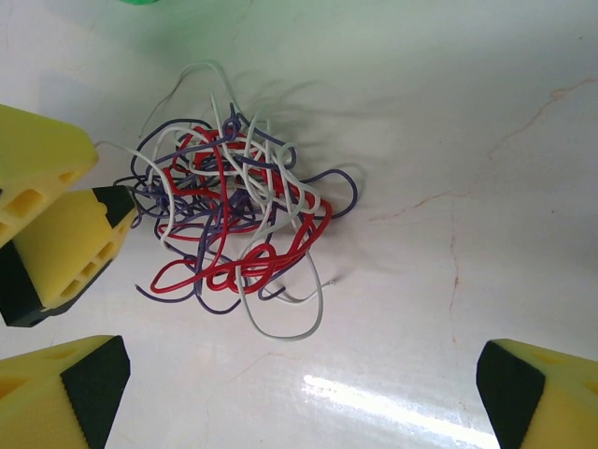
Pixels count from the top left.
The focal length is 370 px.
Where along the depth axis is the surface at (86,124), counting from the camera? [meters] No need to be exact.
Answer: 0.31 meters.
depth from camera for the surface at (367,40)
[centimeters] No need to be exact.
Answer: 17 centimeters.
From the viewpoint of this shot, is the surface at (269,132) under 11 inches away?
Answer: Yep.
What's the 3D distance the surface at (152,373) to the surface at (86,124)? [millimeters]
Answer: 209 millimeters.
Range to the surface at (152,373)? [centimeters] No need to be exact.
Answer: 25 centimeters.
